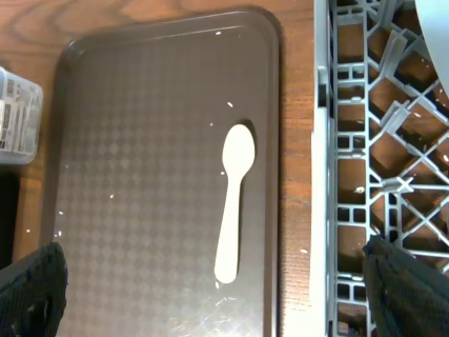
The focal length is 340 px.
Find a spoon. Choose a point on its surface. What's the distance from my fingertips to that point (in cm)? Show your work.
Where the fingertips would meet: pixel (207, 271), depth ≈ 9.5 cm
Spoon: pixel (238, 146), depth ≈ 35.8 cm
Ahead = object depth - fingertip depth = 35.8 - 9.5 = 26.3 cm
Right of the fingertips ≈ 3.2 cm
Down from the fingertips ≈ -3.4 cm
Distance = √(ahead² + right² + down²) = √(26.3² + 3.2² + (-3.4)²) = 26.7 cm
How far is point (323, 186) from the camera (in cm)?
24.0
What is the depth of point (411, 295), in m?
0.076
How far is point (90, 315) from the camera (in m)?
0.399
